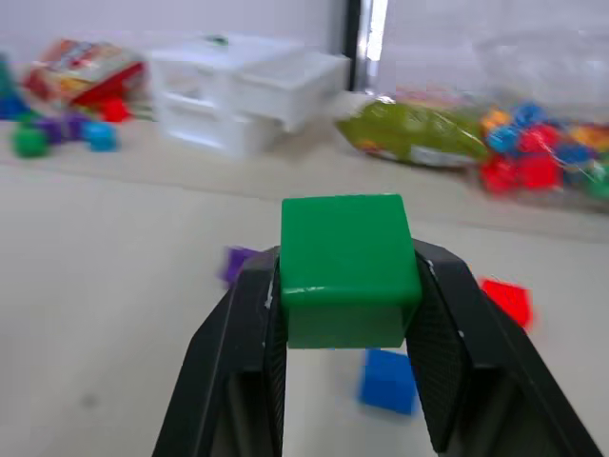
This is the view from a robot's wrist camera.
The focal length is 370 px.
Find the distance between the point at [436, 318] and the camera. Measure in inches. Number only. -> 2.7
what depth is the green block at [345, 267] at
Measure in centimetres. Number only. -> 7.9
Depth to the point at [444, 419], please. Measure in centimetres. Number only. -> 6.5
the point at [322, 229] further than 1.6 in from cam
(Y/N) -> Y
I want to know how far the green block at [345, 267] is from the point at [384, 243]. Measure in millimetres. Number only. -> 11
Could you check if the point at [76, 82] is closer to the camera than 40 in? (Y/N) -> Y
